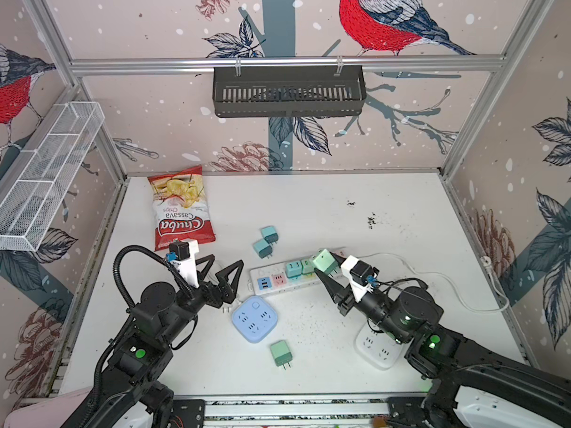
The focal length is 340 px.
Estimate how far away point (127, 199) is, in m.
1.176
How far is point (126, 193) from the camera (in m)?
1.187
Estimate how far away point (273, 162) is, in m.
1.256
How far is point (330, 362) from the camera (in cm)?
82.6
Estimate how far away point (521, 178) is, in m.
0.880
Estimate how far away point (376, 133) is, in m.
1.164
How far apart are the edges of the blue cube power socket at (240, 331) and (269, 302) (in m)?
0.103
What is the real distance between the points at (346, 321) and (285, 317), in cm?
15.7
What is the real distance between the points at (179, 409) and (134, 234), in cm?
53.0
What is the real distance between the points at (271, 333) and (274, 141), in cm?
63.2
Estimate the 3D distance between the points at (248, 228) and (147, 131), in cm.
47.2
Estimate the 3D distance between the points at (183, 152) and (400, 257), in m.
0.797
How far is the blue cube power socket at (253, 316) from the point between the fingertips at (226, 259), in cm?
21.9
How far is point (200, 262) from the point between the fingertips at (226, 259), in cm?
5.9
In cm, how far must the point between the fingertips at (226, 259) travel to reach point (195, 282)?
10.6
